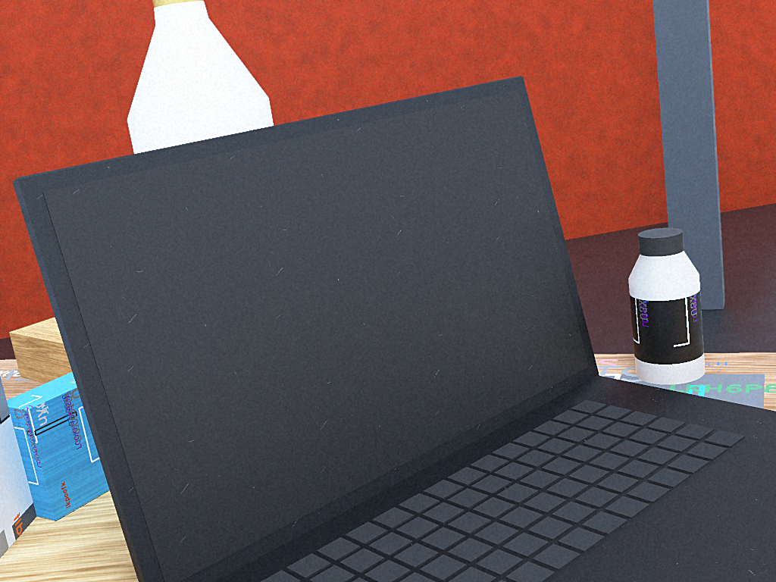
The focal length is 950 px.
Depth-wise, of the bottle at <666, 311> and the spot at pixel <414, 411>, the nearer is the spot at pixel <414, 411>.
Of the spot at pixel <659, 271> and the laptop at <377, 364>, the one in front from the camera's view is the laptop at <377, 364>.
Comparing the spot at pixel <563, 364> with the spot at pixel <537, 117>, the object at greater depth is the spot at pixel <537, 117>.
